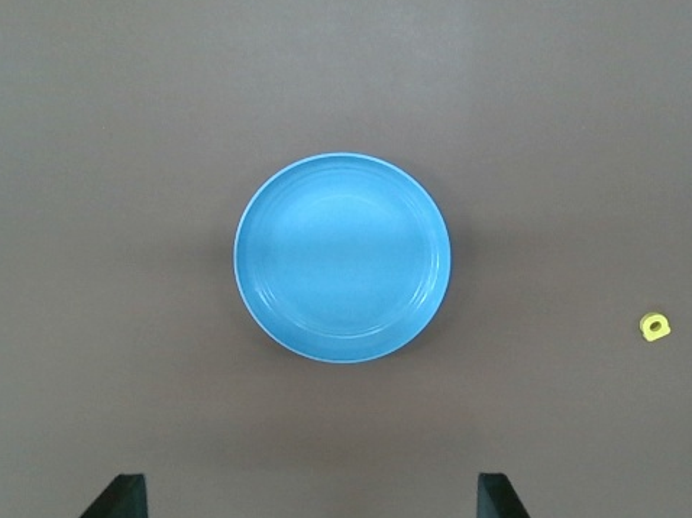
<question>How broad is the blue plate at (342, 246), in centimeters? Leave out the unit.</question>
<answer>19.4</answer>
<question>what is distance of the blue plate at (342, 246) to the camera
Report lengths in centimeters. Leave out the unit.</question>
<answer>52.5</answer>
